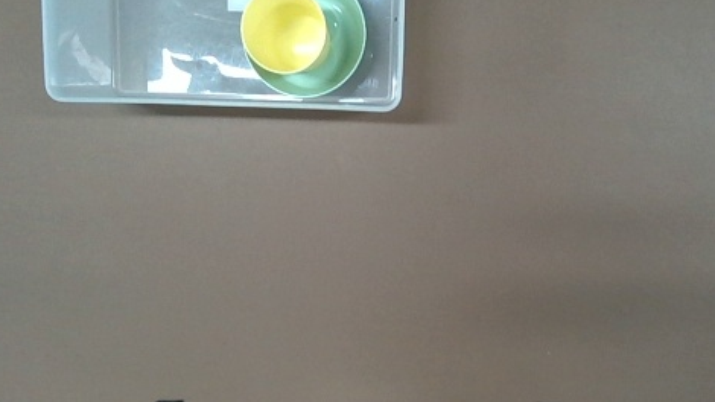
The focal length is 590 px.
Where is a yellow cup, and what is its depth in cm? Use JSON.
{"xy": [282, 23], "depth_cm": 52.6}
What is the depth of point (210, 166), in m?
0.63
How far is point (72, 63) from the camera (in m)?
0.55
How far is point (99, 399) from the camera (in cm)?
67.1
